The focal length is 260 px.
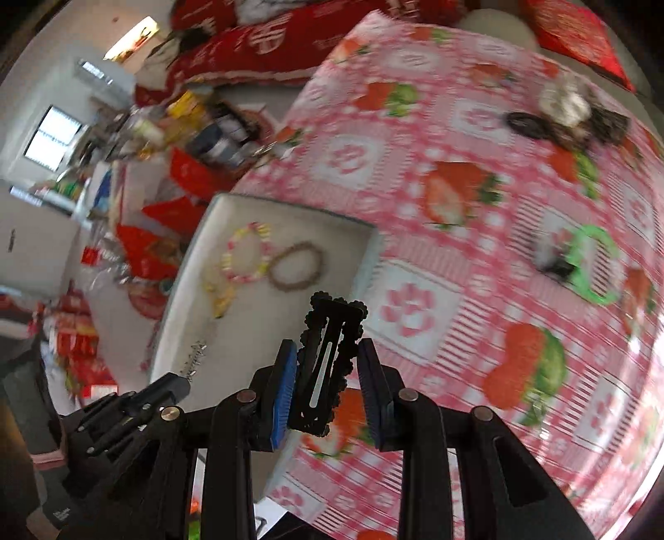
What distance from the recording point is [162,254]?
0.487m

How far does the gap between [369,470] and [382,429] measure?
17.9 centimetres

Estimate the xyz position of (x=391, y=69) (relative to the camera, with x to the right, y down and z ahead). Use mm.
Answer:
(102, -330, 280)

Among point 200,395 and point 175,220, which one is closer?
point 200,395

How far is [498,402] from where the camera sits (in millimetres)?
163

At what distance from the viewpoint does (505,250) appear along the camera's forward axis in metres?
0.186

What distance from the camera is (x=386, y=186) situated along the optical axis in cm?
24.2

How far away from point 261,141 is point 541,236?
694 mm

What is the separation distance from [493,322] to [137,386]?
5.578 ft

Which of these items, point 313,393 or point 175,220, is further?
point 175,220

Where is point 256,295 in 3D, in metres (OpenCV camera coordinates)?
(-0.073, 0.012, 0.262)

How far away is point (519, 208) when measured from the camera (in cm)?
18.6

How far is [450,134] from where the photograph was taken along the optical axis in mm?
227

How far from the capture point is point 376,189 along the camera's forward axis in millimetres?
245

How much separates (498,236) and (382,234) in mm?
111

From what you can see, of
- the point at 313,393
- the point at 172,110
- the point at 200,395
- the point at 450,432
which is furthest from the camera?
the point at 172,110

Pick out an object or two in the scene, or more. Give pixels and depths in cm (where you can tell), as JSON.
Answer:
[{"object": "green ring", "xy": [598, 266]}, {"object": "tray", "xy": [199, 324], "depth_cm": 28.7}]

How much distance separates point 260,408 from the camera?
0.249ft
